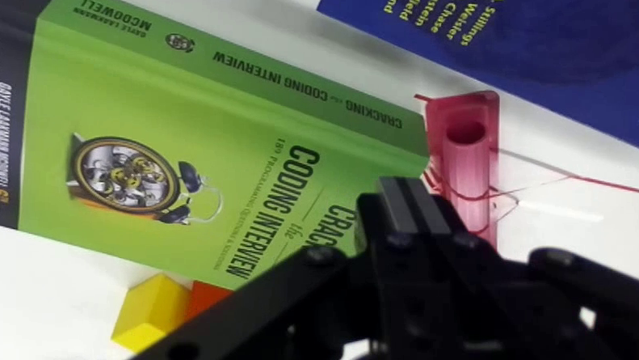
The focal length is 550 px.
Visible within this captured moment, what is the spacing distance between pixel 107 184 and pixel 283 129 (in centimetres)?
12.0

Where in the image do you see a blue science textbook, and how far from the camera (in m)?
(551,35), 0.264 m

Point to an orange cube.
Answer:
(205, 296)

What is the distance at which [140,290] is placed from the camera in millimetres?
489

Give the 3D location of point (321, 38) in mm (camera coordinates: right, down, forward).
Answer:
(1, -82, 316)

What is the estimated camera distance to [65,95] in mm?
294

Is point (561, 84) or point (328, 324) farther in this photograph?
point (561, 84)

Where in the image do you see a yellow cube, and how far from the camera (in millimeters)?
(151, 312), 456 millimeters

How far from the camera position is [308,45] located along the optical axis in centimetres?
31.9

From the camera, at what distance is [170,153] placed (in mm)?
317

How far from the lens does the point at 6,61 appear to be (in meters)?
0.280

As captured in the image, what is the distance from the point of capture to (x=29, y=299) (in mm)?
523

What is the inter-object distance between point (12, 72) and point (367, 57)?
0.645ft

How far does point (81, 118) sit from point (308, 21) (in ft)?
0.455

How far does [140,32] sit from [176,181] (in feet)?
0.300

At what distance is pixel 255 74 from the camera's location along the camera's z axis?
30.8 centimetres

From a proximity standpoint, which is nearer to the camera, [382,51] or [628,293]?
[628,293]

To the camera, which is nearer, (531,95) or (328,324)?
(328,324)

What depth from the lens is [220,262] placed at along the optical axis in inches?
15.40

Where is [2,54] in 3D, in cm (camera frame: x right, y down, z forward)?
(-16.6, -6.5, 27.8)
